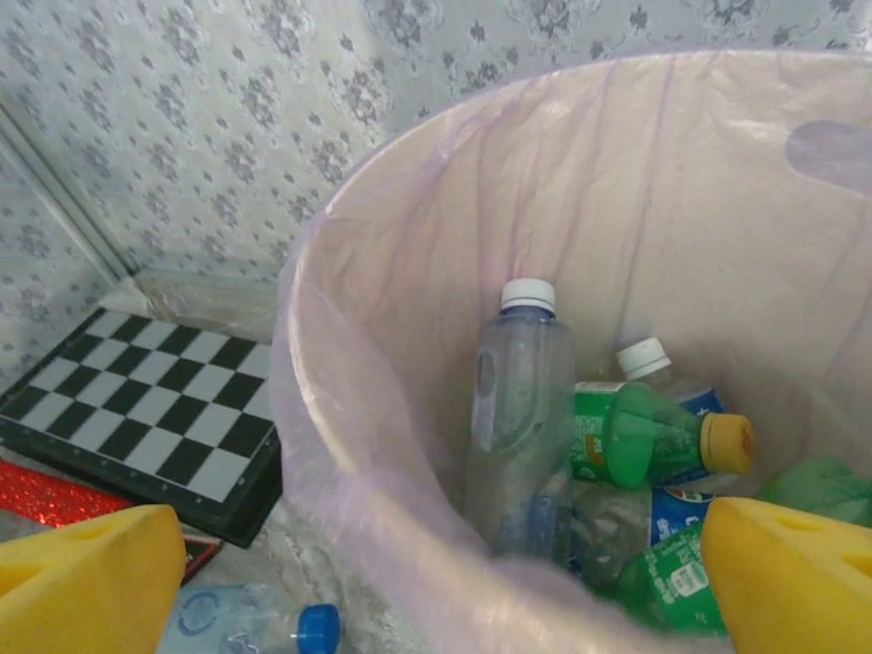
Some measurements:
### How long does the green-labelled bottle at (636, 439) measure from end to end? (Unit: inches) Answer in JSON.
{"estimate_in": 3.6}

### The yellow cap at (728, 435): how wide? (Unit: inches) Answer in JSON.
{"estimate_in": 1.0}

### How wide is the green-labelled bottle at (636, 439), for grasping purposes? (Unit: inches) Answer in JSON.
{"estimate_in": 1.9}

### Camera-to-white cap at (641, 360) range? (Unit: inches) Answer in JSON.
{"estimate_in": 13.9}

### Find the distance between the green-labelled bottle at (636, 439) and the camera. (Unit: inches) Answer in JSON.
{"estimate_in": 11.3}

